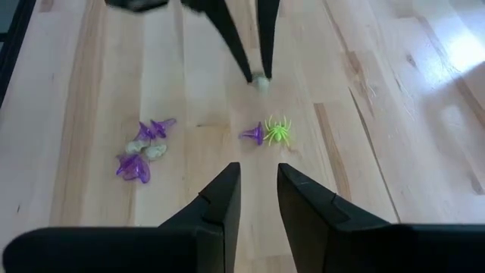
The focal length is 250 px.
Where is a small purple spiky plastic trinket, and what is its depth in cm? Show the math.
Pixel: (255, 133)
Edges: (250, 129), (259, 145)
Apparent size = sqrt((259 - 250)^2 + (145 - 129)^2) = 18 px
Real size ≈ 1.8 cm
Depth = focal length * real size / apparent size = 250 * 1.8 / 18 = 25.0 cm
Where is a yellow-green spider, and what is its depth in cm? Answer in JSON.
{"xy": [276, 131], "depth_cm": 23.8}
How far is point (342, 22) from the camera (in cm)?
30.4
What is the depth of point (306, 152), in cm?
23.1
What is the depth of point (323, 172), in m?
0.223
